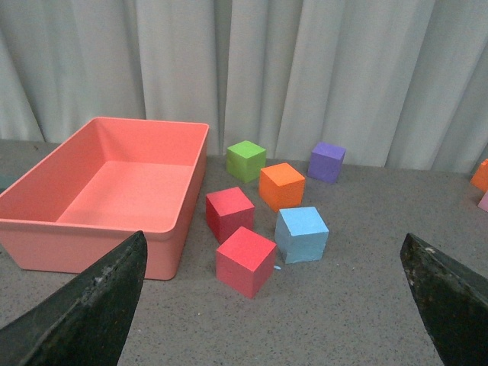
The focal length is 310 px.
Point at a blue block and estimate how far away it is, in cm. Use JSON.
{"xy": [302, 232], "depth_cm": 43.2}
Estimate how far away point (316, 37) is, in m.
0.577
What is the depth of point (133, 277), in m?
0.088
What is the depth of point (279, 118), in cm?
70.3
